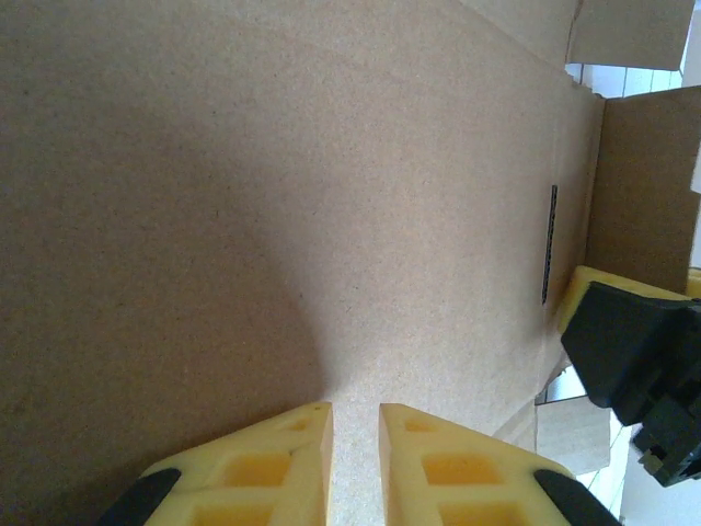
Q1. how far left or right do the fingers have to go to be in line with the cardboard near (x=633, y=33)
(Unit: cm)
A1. Looks like 12.4 cm right.

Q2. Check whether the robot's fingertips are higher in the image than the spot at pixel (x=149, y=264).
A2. No.

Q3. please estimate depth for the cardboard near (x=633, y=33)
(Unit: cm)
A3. The cardboard near (x=633, y=33) sits about 18.9 cm away.

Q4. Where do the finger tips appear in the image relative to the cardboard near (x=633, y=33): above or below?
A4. The finger tips appear below the cardboard near (x=633, y=33) in the image.

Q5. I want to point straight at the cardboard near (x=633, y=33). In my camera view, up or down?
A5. It's up.

